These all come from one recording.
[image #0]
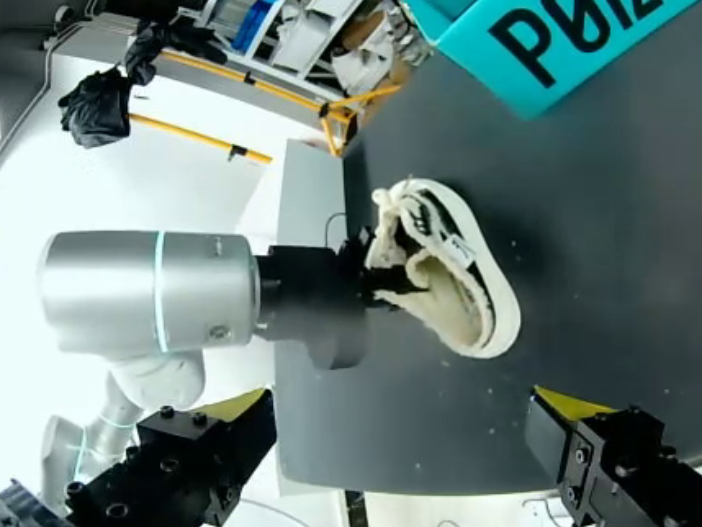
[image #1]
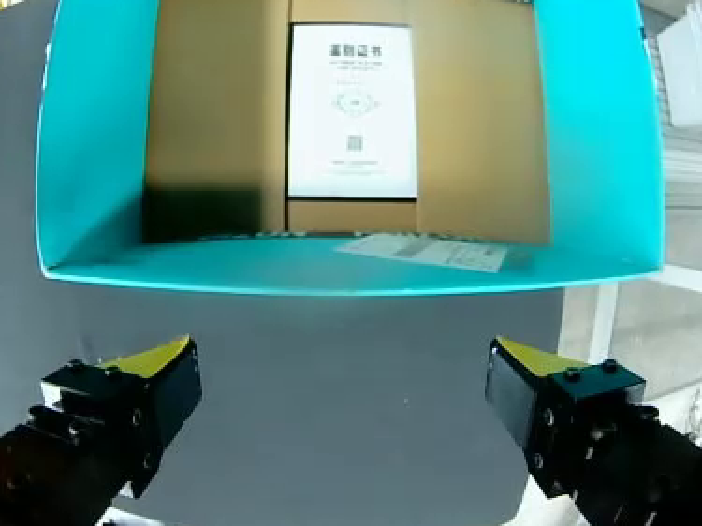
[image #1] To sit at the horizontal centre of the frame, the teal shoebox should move right.
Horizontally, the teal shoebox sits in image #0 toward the right.
